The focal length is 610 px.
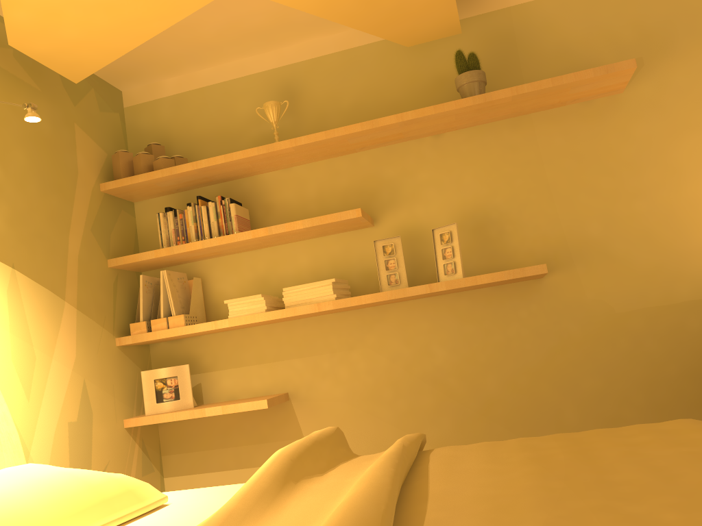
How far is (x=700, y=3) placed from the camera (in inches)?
112

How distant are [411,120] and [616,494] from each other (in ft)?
6.68

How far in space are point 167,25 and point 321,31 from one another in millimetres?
960

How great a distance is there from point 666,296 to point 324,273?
5.28ft

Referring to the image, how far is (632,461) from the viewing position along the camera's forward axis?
1287mm

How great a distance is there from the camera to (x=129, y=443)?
2.99 metres

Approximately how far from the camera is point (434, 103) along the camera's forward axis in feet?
10.1

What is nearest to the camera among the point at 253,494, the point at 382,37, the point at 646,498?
the point at 646,498

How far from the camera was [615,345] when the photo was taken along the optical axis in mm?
2774

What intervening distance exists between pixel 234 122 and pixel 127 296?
109 cm

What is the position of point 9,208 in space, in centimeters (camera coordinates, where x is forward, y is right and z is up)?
(249, -140, 22)

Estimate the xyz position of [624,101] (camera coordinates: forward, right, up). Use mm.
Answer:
(2869, 1292, 765)

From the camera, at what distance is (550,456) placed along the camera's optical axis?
4.79 feet

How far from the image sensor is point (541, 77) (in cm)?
297

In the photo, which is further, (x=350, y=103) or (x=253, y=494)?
(x=350, y=103)

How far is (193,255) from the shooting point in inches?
122

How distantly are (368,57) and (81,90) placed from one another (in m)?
1.49

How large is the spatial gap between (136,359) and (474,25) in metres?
2.44

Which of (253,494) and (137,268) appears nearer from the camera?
(253,494)

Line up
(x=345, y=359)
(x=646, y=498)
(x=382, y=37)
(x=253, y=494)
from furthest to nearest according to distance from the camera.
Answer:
(x=345, y=359), (x=382, y=37), (x=253, y=494), (x=646, y=498)

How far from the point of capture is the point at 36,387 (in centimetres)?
246

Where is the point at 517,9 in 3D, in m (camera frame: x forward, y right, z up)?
(3.03, 0.83, 1.26)

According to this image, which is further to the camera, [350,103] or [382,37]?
[350,103]
